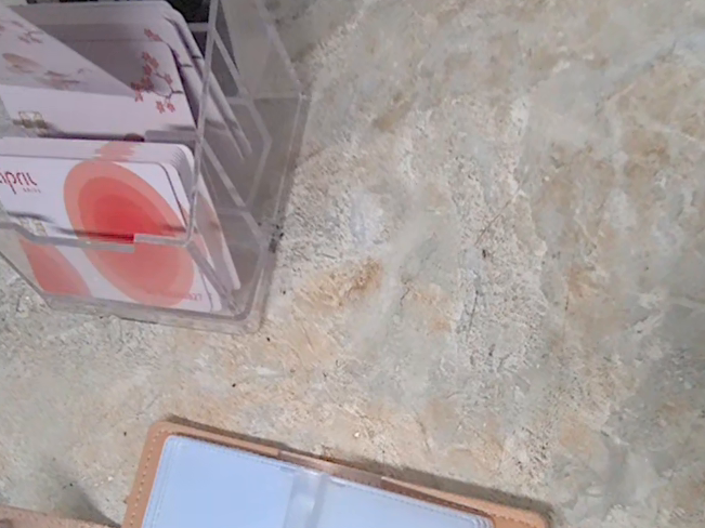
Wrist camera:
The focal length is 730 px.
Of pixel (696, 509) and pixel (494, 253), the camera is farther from pixel (494, 253).
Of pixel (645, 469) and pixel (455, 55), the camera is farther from pixel (455, 55).
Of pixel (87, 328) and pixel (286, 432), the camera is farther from pixel (87, 328).
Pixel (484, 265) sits 0.26 m from the camera.
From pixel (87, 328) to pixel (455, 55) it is 0.19 m.
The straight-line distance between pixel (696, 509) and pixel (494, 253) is 0.11 m.
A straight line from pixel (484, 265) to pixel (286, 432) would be 0.09 m long.
